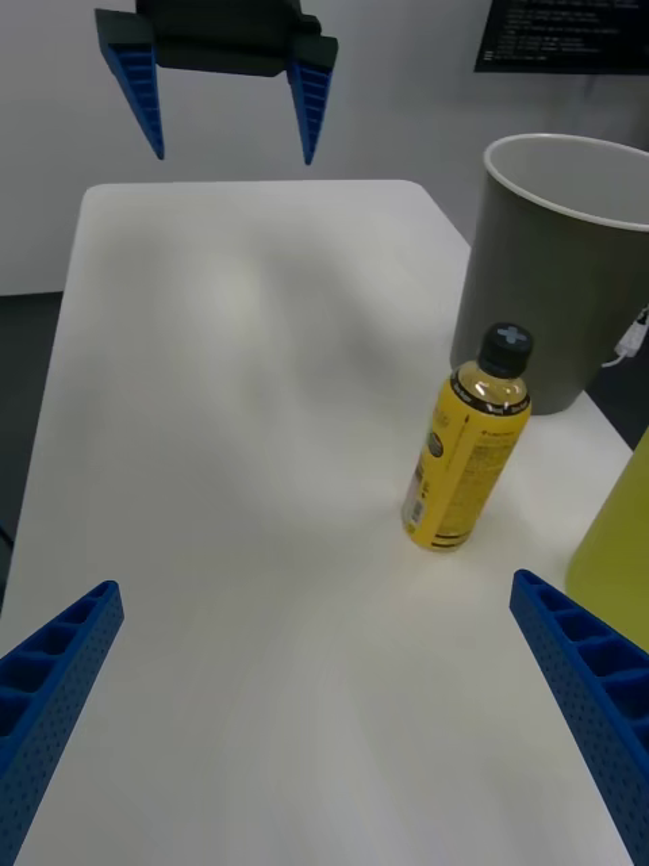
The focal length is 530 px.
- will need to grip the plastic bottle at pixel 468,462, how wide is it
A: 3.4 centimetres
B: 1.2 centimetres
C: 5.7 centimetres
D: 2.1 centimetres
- C
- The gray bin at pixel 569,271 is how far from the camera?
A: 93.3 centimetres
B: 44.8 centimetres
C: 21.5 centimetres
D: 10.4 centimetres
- B
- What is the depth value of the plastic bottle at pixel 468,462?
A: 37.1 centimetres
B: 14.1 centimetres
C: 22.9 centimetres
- A
